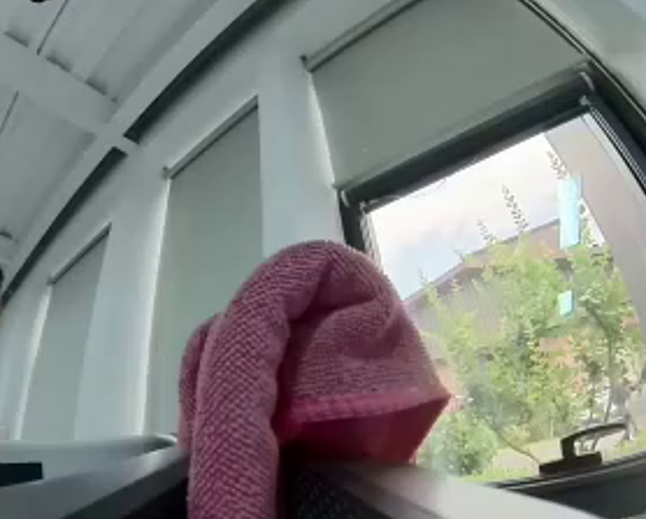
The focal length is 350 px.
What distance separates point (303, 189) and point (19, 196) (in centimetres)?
244.0

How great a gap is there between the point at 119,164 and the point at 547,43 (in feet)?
6.635

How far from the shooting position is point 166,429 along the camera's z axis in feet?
3.356

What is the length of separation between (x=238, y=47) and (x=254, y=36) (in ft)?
0.320

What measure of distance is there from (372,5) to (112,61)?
1.238m

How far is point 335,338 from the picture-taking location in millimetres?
89

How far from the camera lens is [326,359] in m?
0.088

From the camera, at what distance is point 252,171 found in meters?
1.289

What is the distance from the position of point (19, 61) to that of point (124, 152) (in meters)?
0.744

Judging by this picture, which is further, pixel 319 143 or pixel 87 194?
pixel 87 194

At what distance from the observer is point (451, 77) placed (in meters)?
0.908

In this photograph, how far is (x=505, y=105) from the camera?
796 millimetres

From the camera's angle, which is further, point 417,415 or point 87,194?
point 87,194

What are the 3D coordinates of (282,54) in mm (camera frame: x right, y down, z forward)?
(-130, -740, 1169)

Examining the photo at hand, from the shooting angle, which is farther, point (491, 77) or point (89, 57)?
point (89, 57)

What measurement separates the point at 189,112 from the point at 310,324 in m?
1.611

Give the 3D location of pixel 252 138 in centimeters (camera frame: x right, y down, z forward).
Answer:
(-28.0, -49.6, 137.4)

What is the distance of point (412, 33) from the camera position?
106.7 centimetres

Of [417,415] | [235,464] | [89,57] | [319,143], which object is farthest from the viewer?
[89,57]

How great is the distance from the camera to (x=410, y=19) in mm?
1098

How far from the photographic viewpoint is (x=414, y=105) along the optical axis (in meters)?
0.946

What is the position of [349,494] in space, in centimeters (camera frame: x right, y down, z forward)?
(0.8, 5.4, 7.2)

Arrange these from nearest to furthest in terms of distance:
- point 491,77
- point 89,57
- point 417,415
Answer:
point 417,415 < point 491,77 < point 89,57
